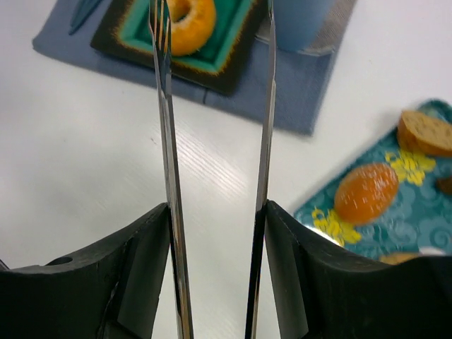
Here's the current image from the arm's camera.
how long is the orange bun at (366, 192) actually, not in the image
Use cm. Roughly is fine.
8
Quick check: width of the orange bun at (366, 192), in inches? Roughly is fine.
2
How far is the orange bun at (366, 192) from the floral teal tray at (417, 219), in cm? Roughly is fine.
9
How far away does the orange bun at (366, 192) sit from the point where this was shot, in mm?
300
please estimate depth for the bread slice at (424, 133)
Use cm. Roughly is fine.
31
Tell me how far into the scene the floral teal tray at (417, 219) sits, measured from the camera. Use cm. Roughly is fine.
33
